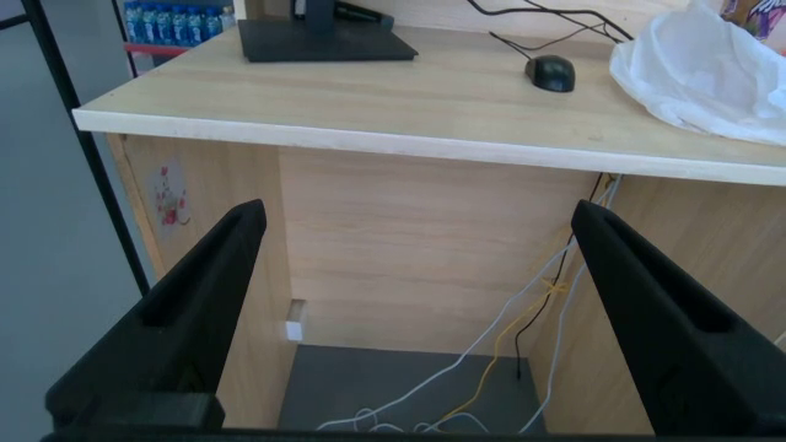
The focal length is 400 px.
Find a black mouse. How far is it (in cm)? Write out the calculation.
Pixel: (549, 71)
Edges: (526, 73), (574, 73)
Span in pixels = 574 − 526 = 48 px
Real span ≈ 5.5 cm
Depth = focal length × real span ÷ span in pixels = 400 × 5.5 ÷ 48 = 45.8 cm
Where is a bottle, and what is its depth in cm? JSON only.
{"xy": [214, 22], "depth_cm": 124.0}
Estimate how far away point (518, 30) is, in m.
0.712
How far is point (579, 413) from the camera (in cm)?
95.7
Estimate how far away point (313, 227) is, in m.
0.960
